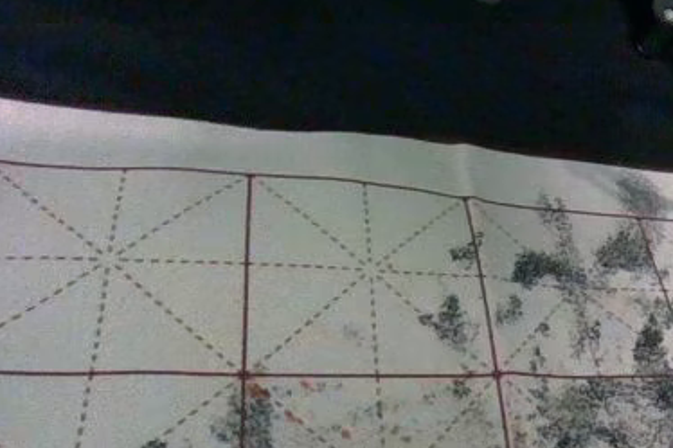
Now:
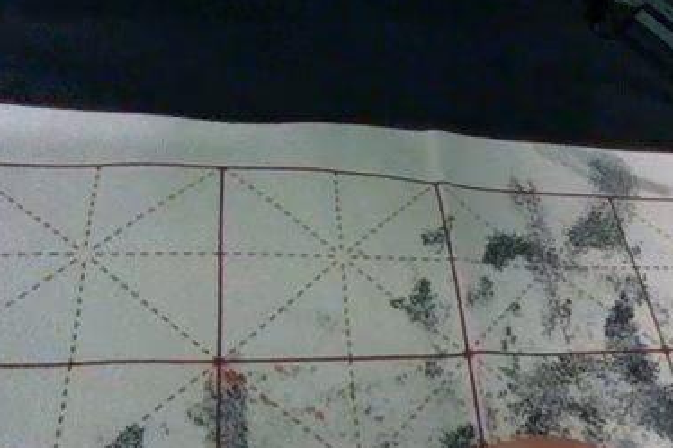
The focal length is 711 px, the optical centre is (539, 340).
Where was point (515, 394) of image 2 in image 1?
[544, 418]
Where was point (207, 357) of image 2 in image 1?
[232, 370]
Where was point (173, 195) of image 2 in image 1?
[200, 201]
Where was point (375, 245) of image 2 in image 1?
[403, 259]
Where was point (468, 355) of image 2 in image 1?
[497, 375]
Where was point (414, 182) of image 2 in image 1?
[443, 196]
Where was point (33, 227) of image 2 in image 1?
[56, 230]
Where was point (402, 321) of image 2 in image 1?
[430, 338]
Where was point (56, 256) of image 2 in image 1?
[80, 261]
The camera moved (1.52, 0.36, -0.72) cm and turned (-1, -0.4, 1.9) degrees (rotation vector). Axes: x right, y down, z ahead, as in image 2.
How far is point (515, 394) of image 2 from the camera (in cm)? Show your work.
Same point in image 1: (544, 418)
Lens distortion: small
Corrected for the turn = (544, 418) rotated by (1, 0.4, -1.9) degrees = (551, 405)
Parallax in x = 551 − 515 = 36 px
Pixels from centre = 551 − 539 = 12 px
Depth = (focal length × move right − pixels from centre × move ahead) ÷ parallax = (711 × 1.52 − 12 × (-0.72)) ÷ 36 = (1080.72 − (-8.64)) ÷ 36 = 1089.36 ÷ 36 = 30.3 cm
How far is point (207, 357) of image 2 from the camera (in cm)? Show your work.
Same point in image 1: (232, 370)
Lens distortion: small
Corrected for the turn = (232, 370) rotated by (1, 0.4, -1.9) degrees = (239, 368)
Parallax in x = 239 − 207 = 32 px
Pixels from centre = 239 − 539 = -300 px
Depth = (focal length × move right − pixels from centre × move ahead) ÷ parallax = (711 × 1.52 − (-300) × (-0.72)) ÷ 32 = (1080.72 − 216) ÷ 32 = 864.72 ÷ 32 = 27.0 cm
